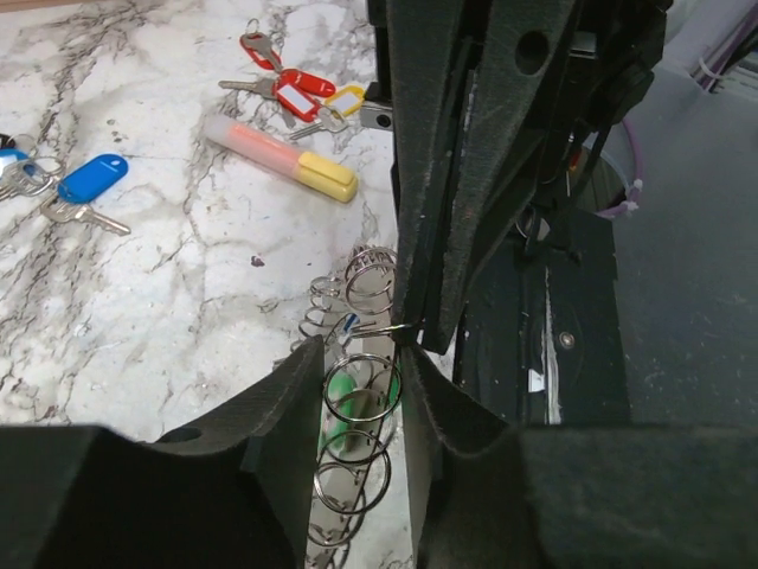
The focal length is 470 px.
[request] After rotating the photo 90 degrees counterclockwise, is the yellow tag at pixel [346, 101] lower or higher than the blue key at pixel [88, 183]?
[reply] Higher.
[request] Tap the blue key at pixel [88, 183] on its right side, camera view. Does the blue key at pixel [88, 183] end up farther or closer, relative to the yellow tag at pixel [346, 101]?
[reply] Farther.
